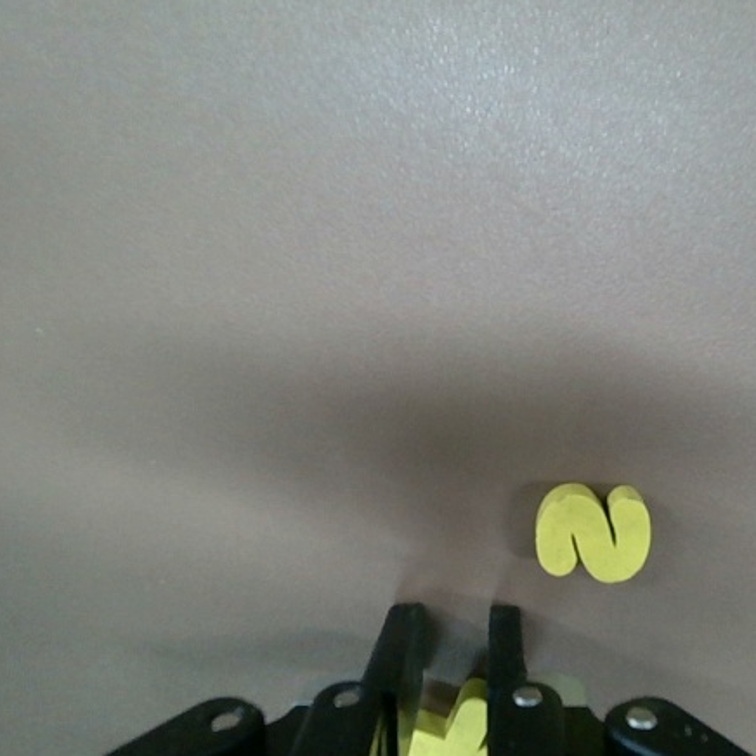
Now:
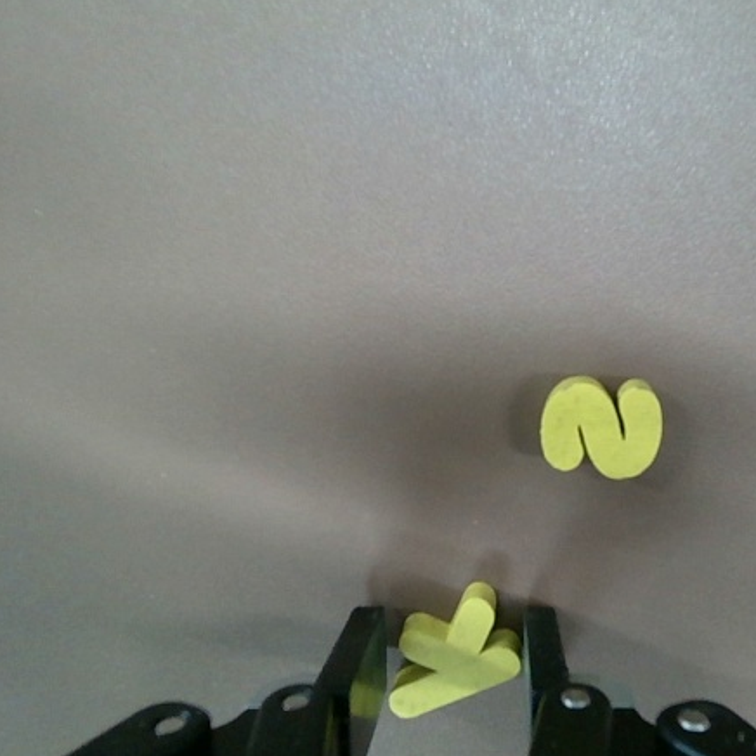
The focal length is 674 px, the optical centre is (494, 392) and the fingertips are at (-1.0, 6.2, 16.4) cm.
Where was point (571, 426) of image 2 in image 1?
[564, 535]
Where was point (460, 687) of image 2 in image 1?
out of view
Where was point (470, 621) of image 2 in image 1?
[468, 720]
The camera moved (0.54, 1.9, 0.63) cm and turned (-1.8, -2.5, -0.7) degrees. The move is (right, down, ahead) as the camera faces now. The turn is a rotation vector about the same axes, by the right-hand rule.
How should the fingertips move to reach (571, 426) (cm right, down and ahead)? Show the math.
Match in image 1: (564, 535)
Lens distortion: small
Without the rotation = (564, 535) rotated by (1.8, 2.5, 0.7) degrees = (592, 515)
Shift in y = 515 - 426 = 89 px
Pixels from centre = 515 - 392 = 123 px
Depth = (focal length × move down - pixels from centre × move ahead) / shift = (674 × 1.9 - 123 × 0.63) / 89 = (1280.6 - 77.49) / 89 = 1203.11 / 89 = 13.5 cm
Right of the camera = (x - centre x) × depth / focal length = (571 - 494) × 13.5 / 674 = 1.5 cm
Down from the camera = (y - centre y) × depth / focal length = (426 - 392) × 13.5 / 674 = 0.7 cm
Offset = (right, down, depth) - fingertips = (1.5, 0.7, 13.5) - (-1.0, 6.2, 16.4) = (2.5, -5.5, -2.9) cm
Between the fingers? no
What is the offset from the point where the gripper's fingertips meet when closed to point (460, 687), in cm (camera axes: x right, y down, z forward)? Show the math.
Match in image 1: out of view, so can't triangulate
Depth by eye ≈ 15.2 cm
Right of the camera = (x - centre x) × depth / focal length = (460 - 494) × 15.2 / 674 = -0.8 cm
Down from the camera = (y - centre y) × depth / focal length = (687 - 392) × 15.2 / 674 = 6.7 cm
Offset = (right, down, depth) - fingertips = (-0.8, 6.7, 15.2) - (-1.0, 6.2, 16.4) = (0.2, 0.5, -1.2) cm
Between the fingers? yes
